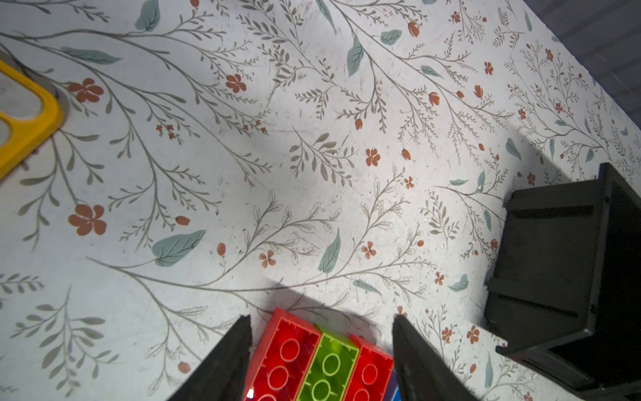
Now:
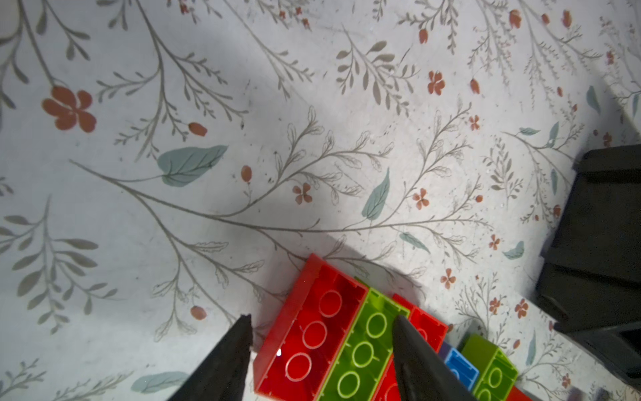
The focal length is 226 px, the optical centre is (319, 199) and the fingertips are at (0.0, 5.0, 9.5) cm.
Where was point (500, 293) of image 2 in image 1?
[451, 322]
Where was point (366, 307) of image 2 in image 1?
[320, 350]
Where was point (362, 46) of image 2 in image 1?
[309, 139]
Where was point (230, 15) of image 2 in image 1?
[206, 134]
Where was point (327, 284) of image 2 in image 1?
[287, 334]
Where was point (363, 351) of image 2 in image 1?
[321, 388]
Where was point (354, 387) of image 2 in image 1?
out of view
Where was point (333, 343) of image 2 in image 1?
[294, 384]
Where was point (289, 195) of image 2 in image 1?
[256, 261]
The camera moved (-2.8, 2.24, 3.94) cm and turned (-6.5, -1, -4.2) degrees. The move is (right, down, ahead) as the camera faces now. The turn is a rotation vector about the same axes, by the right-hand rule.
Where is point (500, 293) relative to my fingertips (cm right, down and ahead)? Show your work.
Same point in image 1: (451, 322)
Lens distortion: small
Without the rotation = (451, 322) rotated by (6.5, 1, 4.2) degrees = (441, 300)
Disparity in x = 441 − 500 = -59 px
Pixels from centre = 441 − 319 = 122 px
Depth = (focal length × move right − pixels from centre × move ahead) ÷ disparity = (226 × (-2.8) − 122 × 3.94) ÷ (-59) = (-632.8 − 480.68) ÷ (-59) = -1113.48 ÷ (-59) = 18.9 cm
Right of the camera ≈ 15.2 cm
Down from the camera ≈ 7.3 cm
From the fingertips = (right, down, depth) − fingertips = (15.2, 7.3, 18.9) − (0.0, 5.0, 9.5) = (15.2, 2.3, 9.4) cm
Is that point where the fingertips would close? no
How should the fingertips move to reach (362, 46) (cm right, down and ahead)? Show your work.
Same point in image 1: (309, 139)
Lens distortion: small
Without the rotation = (309, 139) rotated by (6.5, 1, 4.2) degrees = (318, 110)
Disparity in y = 110 − 46 = 64 px
Pixels from centre = 110 − 199 = -89 px
Depth = (focal length × move down − pixels from centre × move ahead) ÷ disparity = (226 × 2.24 − (-89) × 3.94) ÷ 64 = (506.24 − (-350.66)) ÷ 64 = 856.9 ÷ 64 = 13.4 cm
Right of the camera ≈ 2.5 cm
Down from the camera ≈ -8.6 cm
From the fingertips = (right, down, depth) − fingertips = (2.5, -8.6, 13.4) − (0.0, 5.0, 9.5) = (2.5, -13.6, 3.9) cm
Is that point where the fingertips would close? no
